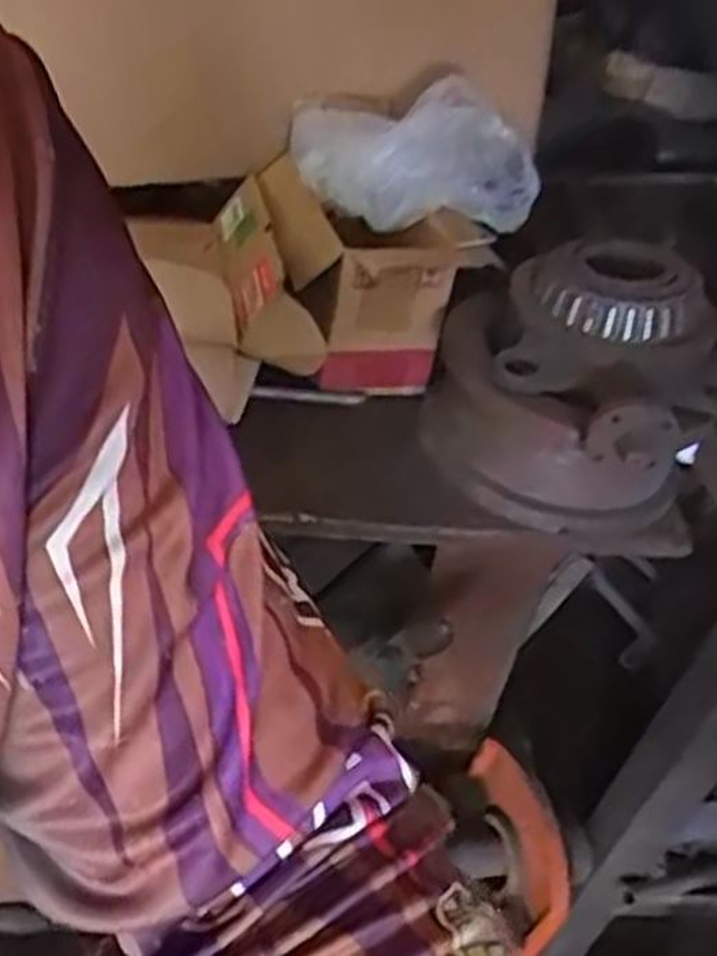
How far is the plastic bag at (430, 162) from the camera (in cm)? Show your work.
Edges: (290, 150), (531, 153)
True size ≈ 20.8 cm
Size in pixels = √((531 − 290)² + (153 − 150)²) = 241 px
Focal length ≈ 1020 px
Distance from the camera = focal length × true size / size in pixels = 1020 × 20.8 / 241 = 88.0 cm
